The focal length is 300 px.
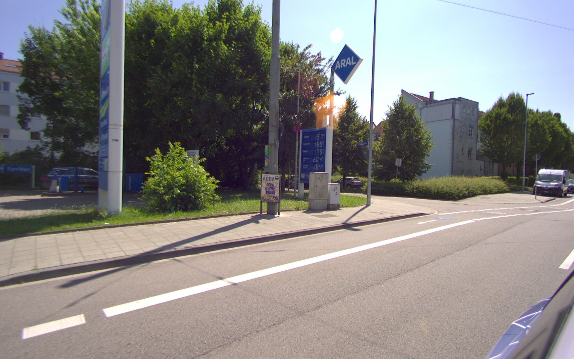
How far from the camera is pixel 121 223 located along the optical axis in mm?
7114

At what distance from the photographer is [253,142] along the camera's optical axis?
1723 cm

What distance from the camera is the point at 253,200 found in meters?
12.2

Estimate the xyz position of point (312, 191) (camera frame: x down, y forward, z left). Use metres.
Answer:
(0.56, 11.05, -1.10)

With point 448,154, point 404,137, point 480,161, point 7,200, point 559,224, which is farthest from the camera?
point 480,161

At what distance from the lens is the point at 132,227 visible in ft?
22.9

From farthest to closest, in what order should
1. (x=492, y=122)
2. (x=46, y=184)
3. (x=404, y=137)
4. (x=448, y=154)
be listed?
(x=448, y=154)
(x=492, y=122)
(x=404, y=137)
(x=46, y=184)

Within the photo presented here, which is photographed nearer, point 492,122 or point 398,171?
point 398,171

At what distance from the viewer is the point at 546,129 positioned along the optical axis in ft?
114

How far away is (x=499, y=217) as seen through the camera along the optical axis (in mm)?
11475

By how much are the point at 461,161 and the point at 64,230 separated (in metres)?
42.5

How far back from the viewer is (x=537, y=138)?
34984mm

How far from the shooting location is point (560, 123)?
40.3m

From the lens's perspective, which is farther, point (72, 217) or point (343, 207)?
point (343, 207)

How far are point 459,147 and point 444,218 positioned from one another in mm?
32385

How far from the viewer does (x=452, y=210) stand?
13823mm

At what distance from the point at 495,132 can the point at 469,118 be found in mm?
7149

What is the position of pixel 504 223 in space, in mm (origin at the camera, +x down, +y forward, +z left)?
(1513, 9940, -7415)

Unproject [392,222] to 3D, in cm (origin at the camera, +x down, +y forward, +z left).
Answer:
(148, 977, -361)

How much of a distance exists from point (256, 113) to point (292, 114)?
76.8 inches

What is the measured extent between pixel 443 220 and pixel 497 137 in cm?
2958

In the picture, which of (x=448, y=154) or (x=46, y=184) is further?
(x=448, y=154)

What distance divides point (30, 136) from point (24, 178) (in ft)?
79.0
